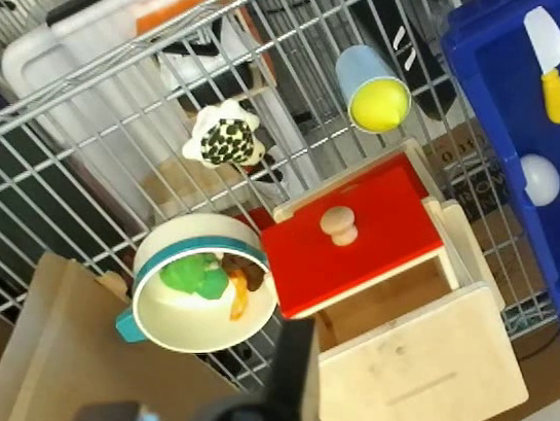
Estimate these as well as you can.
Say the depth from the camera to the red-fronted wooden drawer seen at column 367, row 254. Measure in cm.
48.9 cm
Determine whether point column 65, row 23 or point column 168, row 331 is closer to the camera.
point column 168, row 331
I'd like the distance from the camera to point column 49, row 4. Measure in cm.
121.1 cm
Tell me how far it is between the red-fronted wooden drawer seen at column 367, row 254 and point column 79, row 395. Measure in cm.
29.9 cm
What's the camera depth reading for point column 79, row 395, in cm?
64.7 cm
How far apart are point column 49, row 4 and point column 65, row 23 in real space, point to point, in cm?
23.7 cm
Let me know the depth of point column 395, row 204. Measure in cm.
51.1 cm
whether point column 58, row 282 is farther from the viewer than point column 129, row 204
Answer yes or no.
no
